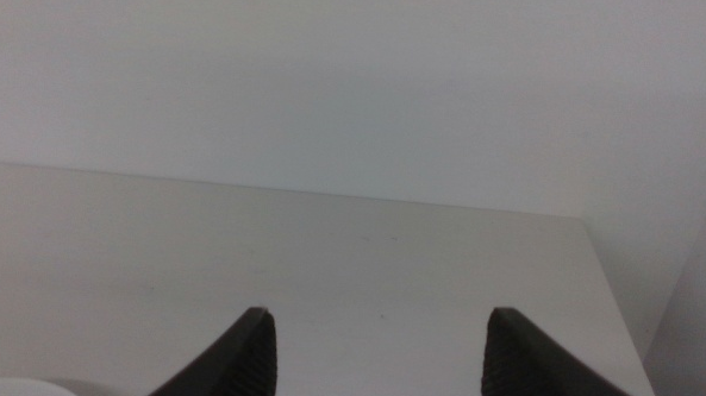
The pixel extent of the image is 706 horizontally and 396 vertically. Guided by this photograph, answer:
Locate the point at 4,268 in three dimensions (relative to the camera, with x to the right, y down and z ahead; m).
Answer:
(-0.358, 0.072, 0.550)

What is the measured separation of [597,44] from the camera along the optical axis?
1.888 ft

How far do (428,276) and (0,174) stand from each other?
1.946 ft

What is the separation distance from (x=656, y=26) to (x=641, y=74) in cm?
5.0

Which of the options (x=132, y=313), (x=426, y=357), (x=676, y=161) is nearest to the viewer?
(x=426, y=357)

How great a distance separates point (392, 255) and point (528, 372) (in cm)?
49.7

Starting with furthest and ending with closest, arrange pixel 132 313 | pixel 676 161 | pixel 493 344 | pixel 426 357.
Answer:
pixel 676 161 > pixel 132 313 > pixel 426 357 > pixel 493 344

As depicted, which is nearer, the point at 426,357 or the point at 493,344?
the point at 493,344

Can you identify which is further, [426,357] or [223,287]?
[223,287]

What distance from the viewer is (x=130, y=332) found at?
1.565ft

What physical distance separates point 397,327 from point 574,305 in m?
0.181

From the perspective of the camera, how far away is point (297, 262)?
0.574 meters

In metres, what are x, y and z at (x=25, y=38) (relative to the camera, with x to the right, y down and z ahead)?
(-0.400, -0.195, 0.658)

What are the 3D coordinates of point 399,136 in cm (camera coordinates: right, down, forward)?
(5.6, -7.5, 65.3)

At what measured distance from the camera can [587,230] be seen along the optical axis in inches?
26.66

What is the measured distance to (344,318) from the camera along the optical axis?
0.502 metres

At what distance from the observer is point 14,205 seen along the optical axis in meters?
0.661

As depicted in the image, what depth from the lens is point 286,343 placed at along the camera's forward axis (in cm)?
47.2

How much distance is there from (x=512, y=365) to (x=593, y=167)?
0.598 metres

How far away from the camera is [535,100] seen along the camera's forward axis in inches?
24.06

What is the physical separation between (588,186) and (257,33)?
43.0 centimetres

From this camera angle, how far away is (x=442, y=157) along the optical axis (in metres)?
0.659

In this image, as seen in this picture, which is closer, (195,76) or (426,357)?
(426,357)
